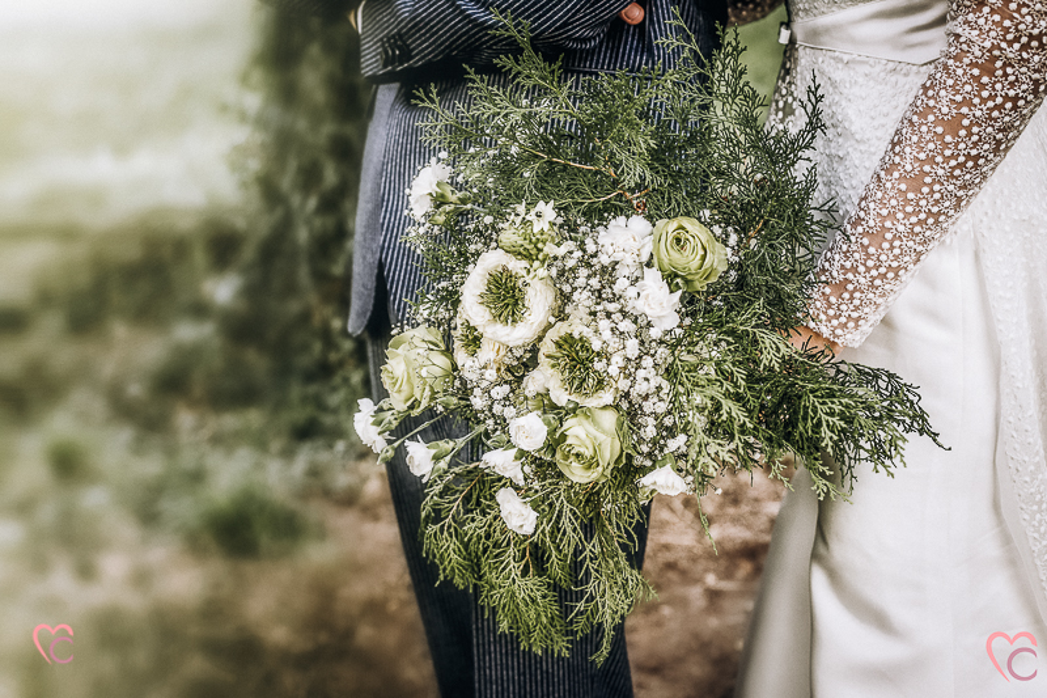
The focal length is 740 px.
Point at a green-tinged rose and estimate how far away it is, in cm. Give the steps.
Position in the image: (416, 368)
Edge pixels: (403, 410), (427, 328)
Size in the image = √((427 − 403)² + (410 − 328)²) = 85 px
Actual size ≈ 6.6 cm
Distance from the camera = focal length × actual size / size in the image = 740 × 6.6 / 85 = 57.5 cm
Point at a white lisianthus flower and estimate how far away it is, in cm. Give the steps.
Position in the image: (532, 300)
Edge pixels: (470, 271), (543, 330)
Size in the image = √((543 − 470)² + (330 − 271)²) = 94 px
Actual size ≈ 6.6 cm
Distance from the camera = focal length × actual size / size in the image = 740 × 6.6 / 94 = 52.0 cm
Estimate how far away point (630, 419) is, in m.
0.54
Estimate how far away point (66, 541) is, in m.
0.69
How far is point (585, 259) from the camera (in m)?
0.54
